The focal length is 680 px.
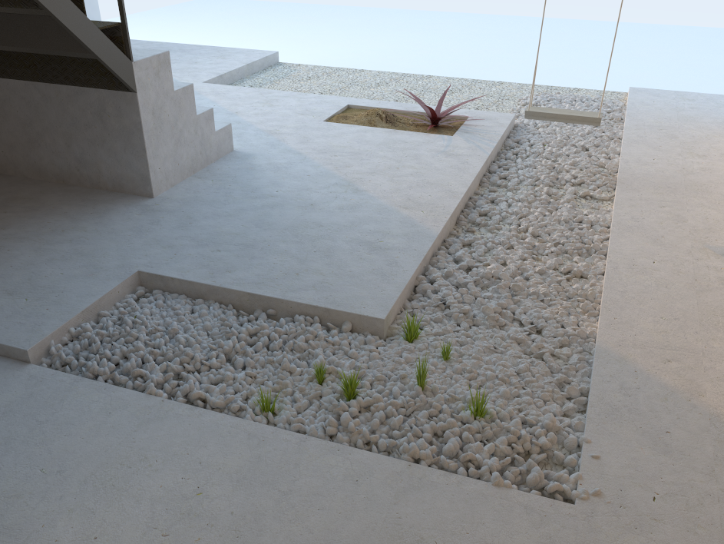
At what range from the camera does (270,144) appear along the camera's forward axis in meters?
4.82

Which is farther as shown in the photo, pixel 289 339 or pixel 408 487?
pixel 289 339

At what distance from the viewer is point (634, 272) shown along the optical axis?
3303 mm

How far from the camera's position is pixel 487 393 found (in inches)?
97.6

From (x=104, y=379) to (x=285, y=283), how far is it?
0.89 m

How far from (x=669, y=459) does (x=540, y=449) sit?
400 mm

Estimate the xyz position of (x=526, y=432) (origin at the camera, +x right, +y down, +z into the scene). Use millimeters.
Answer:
(545, 532, 2213)

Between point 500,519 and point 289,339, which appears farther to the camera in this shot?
point 289,339

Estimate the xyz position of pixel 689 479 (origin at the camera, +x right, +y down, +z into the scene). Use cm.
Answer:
(102, 64, 207)

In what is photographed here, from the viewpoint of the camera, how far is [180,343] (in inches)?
106

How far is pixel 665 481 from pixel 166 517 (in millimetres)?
1515

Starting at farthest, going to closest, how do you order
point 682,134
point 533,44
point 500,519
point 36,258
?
point 533,44 > point 682,134 > point 36,258 > point 500,519

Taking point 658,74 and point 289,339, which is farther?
point 658,74

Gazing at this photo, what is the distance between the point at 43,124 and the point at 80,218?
71 cm

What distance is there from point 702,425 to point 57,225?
3124 millimetres

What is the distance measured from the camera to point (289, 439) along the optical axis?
2.20m

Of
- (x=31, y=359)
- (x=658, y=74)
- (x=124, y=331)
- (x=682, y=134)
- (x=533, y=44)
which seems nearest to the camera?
(x=31, y=359)

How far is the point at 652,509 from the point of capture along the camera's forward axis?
195 centimetres

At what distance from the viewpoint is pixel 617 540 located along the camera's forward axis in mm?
1849

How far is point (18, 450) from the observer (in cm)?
213

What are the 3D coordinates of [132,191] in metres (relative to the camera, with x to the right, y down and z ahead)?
(-1.32, -0.46, 3.94)

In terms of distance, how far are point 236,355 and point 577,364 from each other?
4.39ft

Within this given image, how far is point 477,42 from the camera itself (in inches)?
502
